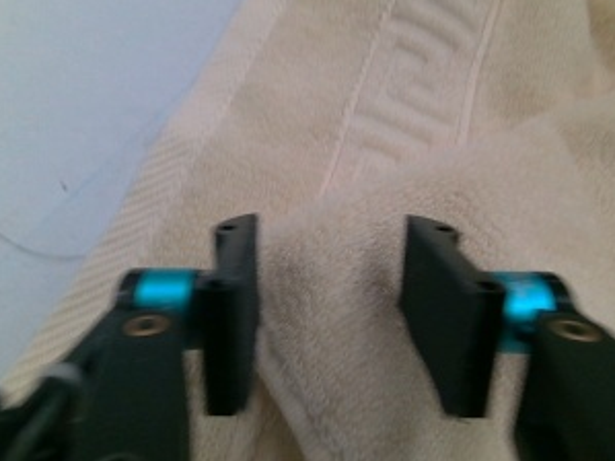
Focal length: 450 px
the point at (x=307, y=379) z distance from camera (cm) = 9.8
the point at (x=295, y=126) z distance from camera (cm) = 16.3
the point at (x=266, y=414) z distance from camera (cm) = 9.7
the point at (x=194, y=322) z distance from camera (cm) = 7.6
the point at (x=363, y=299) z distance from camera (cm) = 11.3
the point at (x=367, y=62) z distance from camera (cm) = 18.6
